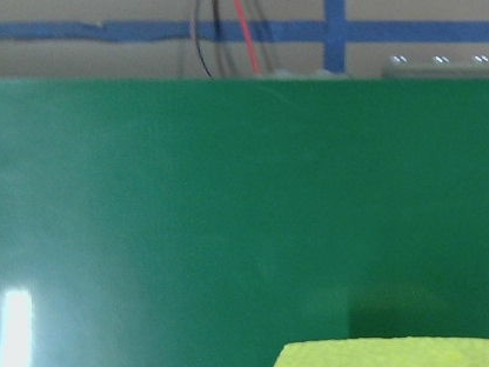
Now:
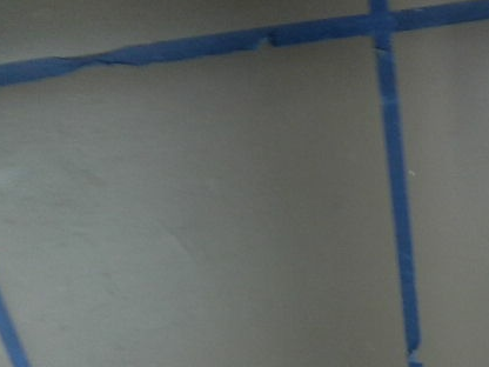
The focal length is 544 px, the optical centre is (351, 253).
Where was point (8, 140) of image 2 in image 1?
out of view
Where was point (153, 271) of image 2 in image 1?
out of view
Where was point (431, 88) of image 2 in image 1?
out of view
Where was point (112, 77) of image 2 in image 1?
out of view
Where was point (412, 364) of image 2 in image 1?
out of view
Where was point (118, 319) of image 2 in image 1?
out of view
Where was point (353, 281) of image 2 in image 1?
out of view
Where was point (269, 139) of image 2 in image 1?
out of view
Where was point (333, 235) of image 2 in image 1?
out of view
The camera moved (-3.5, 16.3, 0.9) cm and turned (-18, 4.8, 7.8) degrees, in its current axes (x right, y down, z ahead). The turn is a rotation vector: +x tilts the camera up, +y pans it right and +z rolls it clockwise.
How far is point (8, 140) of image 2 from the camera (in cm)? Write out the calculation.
In image 1: out of view, so can't triangulate
Estimated depth ≈ 28.2 cm
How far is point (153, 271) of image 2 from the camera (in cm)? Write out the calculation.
In image 1: out of view, so can't triangulate
Estimated depth ≈ 31.7 cm
